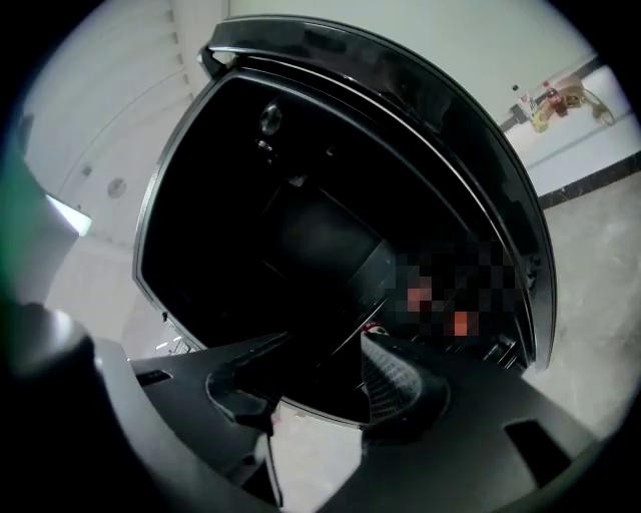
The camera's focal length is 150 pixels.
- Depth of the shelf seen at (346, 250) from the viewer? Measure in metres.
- Around 0.442 m
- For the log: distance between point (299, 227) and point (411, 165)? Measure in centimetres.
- Around 35.3 cm
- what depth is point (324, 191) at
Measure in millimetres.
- Around 412 mm
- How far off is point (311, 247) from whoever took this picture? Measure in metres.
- Around 0.444 m
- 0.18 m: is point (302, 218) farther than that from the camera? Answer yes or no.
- Yes
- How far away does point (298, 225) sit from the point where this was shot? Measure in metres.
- Around 0.433 m
